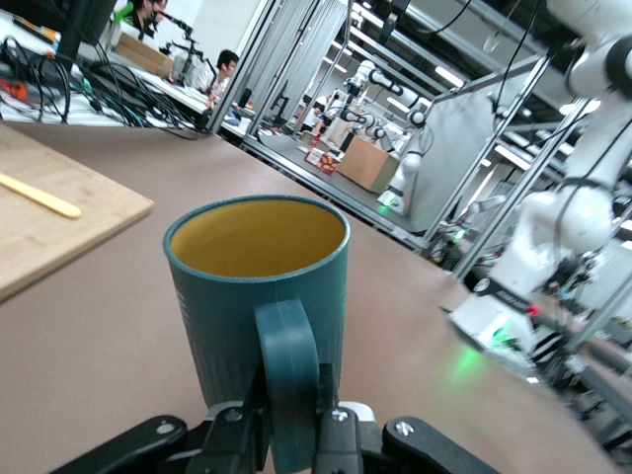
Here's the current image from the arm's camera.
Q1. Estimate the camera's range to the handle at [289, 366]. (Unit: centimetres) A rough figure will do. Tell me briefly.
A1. 13 cm or so.

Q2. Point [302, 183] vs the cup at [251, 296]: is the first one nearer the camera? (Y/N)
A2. N

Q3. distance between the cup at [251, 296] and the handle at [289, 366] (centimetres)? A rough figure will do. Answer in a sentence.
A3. It comes to 3 cm.

